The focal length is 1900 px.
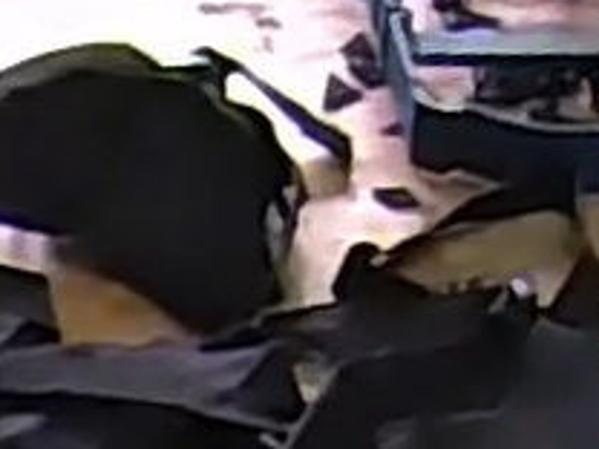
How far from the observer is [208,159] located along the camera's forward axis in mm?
752

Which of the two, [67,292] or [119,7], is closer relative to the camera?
[67,292]

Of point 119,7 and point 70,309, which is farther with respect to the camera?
point 119,7

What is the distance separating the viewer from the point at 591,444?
2.233 ft

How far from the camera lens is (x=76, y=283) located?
754 mm

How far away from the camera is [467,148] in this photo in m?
0.81

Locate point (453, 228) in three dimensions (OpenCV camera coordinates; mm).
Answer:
(63, 2, 782)

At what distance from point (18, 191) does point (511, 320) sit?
0.20 metres

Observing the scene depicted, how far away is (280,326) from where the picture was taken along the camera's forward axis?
2.395ft

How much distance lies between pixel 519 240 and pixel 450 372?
0.09 metres

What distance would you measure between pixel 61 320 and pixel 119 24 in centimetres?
21.6

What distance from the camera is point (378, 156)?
83.7 cm

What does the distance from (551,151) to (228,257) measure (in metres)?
0.15

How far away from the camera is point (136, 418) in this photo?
2.070ft

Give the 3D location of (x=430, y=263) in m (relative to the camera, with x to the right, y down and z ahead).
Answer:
(0.052, 0.015, 0.751)

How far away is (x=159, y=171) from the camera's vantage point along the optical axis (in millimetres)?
754

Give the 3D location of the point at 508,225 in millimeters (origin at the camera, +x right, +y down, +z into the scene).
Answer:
(86, 1, 777)

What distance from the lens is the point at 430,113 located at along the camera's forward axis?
2.668 ft

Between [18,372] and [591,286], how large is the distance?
232mm

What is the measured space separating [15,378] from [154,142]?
0.14m
